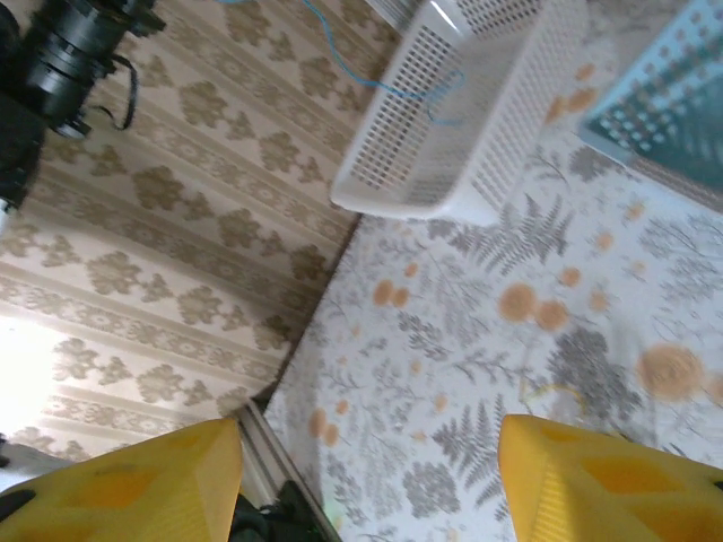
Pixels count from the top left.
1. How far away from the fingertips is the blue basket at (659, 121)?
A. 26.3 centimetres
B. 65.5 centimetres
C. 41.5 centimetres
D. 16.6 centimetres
C. 41.5 centimetres
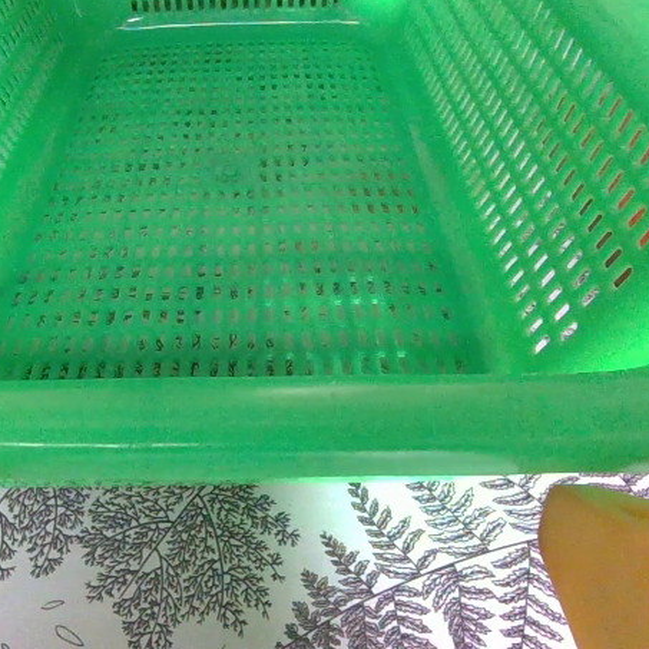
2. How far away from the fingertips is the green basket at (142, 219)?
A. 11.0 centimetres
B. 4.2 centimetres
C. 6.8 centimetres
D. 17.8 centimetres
D. 17.8 centimetres
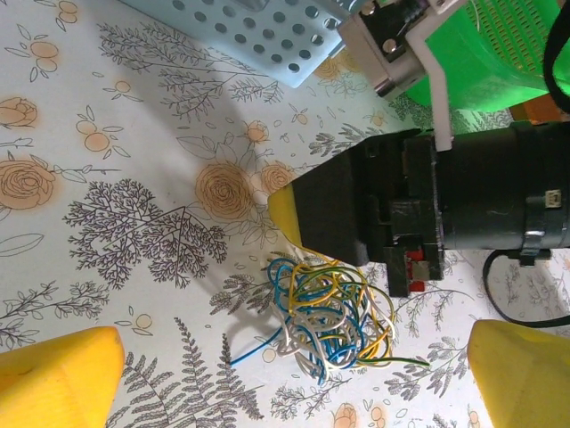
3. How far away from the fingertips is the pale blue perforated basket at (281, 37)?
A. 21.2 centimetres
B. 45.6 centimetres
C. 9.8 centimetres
A. 21.2 centimetres
